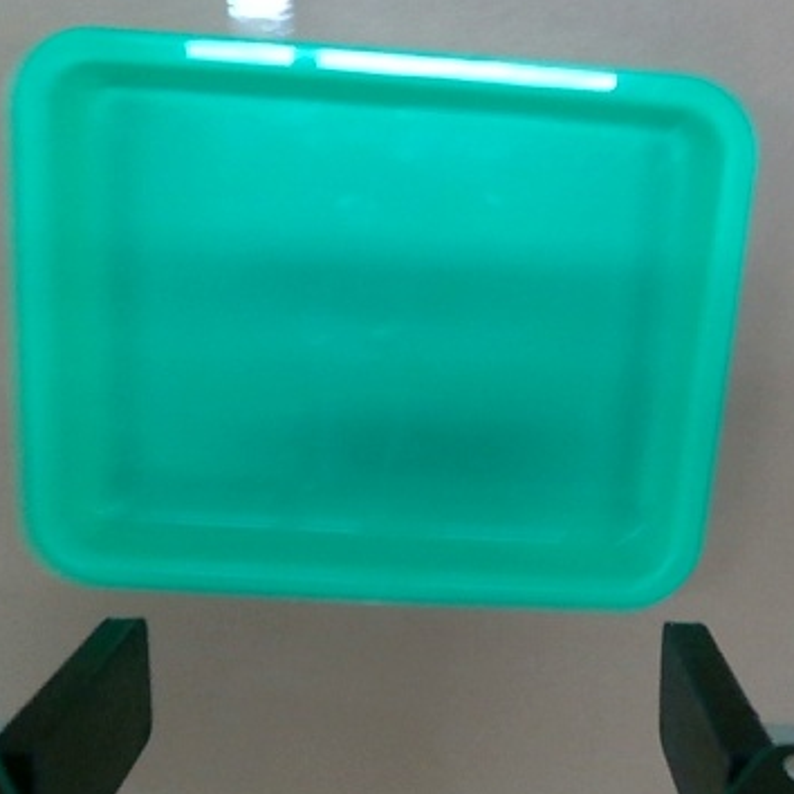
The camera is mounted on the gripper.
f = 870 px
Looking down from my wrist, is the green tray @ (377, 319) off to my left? yes
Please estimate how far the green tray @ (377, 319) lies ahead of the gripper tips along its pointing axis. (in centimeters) Close to 26.8 centimeters.
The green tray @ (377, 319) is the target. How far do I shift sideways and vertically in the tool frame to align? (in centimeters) It's 3.2 centimeters left and 3.5 centimeters up.
